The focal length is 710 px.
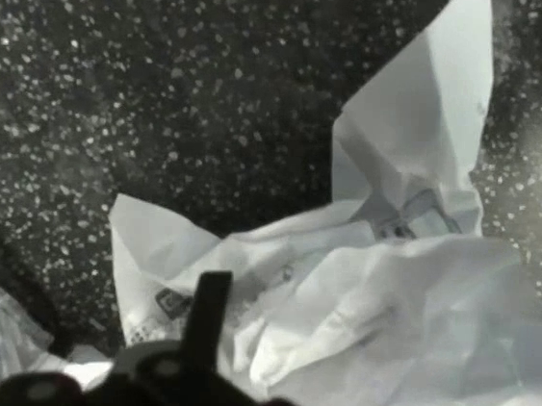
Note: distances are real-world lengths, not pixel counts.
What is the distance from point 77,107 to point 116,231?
0.039 metres

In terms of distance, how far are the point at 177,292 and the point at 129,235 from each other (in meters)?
0.026

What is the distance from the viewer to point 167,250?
0.205 m

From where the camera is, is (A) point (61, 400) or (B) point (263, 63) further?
(B) point (263, 63)

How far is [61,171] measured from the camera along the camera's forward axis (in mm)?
225

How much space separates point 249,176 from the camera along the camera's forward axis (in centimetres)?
21.7

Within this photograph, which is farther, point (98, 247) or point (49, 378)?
point (98, 247)

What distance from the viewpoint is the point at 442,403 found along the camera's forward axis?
14.9 centimetres

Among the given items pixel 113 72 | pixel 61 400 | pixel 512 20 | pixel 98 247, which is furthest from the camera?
pixel 98 247

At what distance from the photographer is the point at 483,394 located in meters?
0.145

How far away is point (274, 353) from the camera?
0.168 m

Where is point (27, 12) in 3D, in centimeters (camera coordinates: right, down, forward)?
(-7.0, -5.5, 20.4)

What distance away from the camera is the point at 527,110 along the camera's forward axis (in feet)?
0.648

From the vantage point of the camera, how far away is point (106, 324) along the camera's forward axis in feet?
0.820

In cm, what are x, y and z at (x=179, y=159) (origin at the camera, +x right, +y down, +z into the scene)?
(-2.8, -1.3, 21.8)

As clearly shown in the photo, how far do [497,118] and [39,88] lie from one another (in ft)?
0.443

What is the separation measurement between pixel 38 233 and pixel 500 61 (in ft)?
0.509

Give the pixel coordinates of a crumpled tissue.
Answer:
[384, 341]
